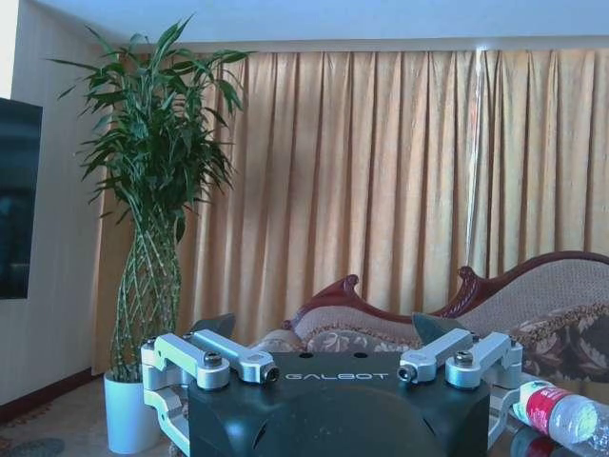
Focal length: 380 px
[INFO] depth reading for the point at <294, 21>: 2.10 metres
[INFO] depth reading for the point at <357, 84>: 2.50 metres
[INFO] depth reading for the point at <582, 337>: 1.49 metres
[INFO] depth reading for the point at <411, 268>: 2.39 metres
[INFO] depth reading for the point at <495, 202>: 2.35 metres
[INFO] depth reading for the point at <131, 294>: 1.88 metres
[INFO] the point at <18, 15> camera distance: 1.96 metres
